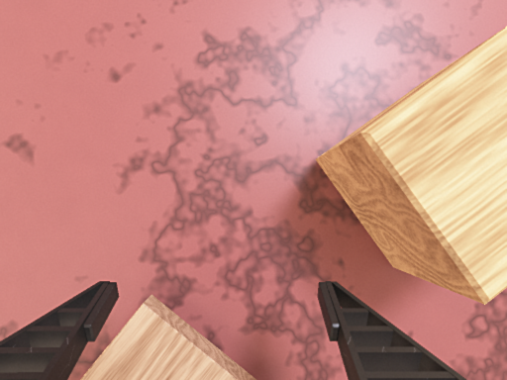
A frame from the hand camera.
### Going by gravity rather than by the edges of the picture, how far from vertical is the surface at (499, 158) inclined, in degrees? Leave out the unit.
90

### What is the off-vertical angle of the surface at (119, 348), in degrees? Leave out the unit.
90

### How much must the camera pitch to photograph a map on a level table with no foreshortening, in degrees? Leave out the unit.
3

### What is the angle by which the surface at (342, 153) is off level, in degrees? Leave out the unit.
90

